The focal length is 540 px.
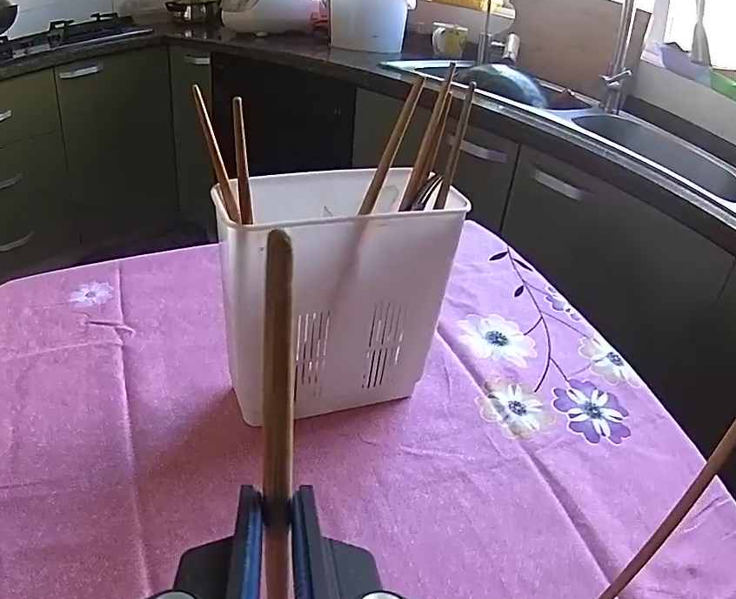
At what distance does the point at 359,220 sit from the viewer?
0.281 meters

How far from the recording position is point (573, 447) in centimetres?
37.4

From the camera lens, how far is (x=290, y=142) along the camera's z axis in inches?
52.07

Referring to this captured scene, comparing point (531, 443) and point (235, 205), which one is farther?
point (531, 443)

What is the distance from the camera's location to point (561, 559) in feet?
0.965

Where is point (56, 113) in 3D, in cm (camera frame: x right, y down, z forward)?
(-93.8, -62.3, 140.9)

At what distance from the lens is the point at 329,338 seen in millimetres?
324

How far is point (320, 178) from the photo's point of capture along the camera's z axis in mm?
325

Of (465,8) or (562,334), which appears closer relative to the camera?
(562,334)

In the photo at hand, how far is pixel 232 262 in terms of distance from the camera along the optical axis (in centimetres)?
27.6

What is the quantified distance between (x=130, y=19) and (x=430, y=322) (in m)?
2.089

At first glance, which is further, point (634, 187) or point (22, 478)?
point (634, 187)

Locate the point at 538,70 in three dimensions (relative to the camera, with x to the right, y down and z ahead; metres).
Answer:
(0.453, -0.591, 1.248)

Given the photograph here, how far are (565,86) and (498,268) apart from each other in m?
0.888

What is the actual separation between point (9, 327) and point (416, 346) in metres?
0.354

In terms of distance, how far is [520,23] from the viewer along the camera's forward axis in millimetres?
1270

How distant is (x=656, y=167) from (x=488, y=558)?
71.1cm

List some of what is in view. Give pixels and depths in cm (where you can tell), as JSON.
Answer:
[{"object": "white utensil holder", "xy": [340, 307], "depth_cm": 31.2}, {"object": "wooden chopstick", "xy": [279, 360]}, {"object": "sink", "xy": [662, 159]}, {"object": "pink floral tablecloth", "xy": [123, 412], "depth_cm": 34.4}]
